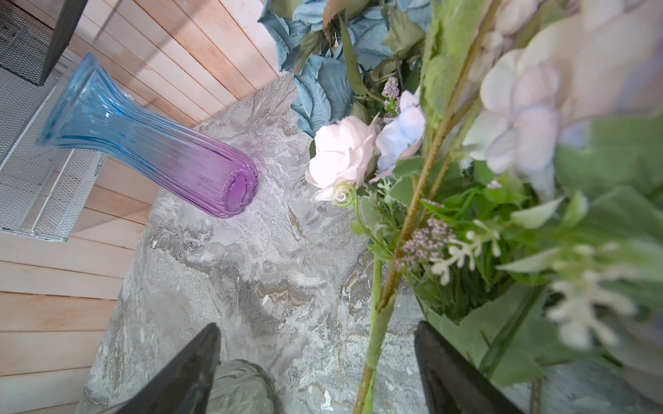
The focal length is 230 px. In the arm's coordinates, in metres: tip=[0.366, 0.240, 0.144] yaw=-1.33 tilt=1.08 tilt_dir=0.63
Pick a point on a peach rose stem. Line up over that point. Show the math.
Peach rose stem: at (387, 296)
Going straight down, the gripper lands at: (404, 333)
Offset right in the picture ≈ 0.023 m (measured in the arm's xy plane; from this camera angle, the point appears left of the landing spot)
Offset up in the picture ≈ 0.015 m
Picture right, in the arm's axes = (cos(yaw), sin(yaw)) = (cos(-1.33), sin(-1.33)) = (0.238, -0.971)
Picture up, in the arm's axes = (-sin(yaw), cos(yaw)) = (0.971, 0.238)
Move = offset right * picture right + offset up * picture up = 0.023 * (0.238, -0.971) + 0.015 * (0.971, 0.238) = (0.020, -0.019) m
Target = tip + move = (0.366, 0.240) + (0.020, -0.019) = (0.386, 0.221) m
Length of the move = sqrt(0.020^2 + (-0.019)^2) = 0.028 m
Already lined up (within 0.02 m)? 0.028 >= 0.02, so no
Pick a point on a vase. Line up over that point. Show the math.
Vase: at (97, 119)
Going straight down, the gripper lands at: (404, 333)
Offset right in the picture ≈ -0.203 m
Offset up in the picture ≈ 0.176 m
Picture right, in the arm's axes = (cos(yaw), sin(yaw)) = (cos(-1.33), sin(-1.33)) = (0.238, -0.971)
Picture up, in the arm's axes = (-sin(yaw), cos(yaw)) = (0.971, 0.238)
Move = offset right * picture right + offset up * picture up = -0.203 * (0.238, -0.971) + 0.176 * (0.971, 0.238) = (0.123, 0.239) m
Target = tip + move = (0.366, 0.240) + (0.123, 0.239) = (0.489, 0.479) m
Length of the move = sqrt(0.123^2 + 0.239^2) = 0.269 m
Already lined up (within 0.02 m)? 0.269 >= 0.02, so no
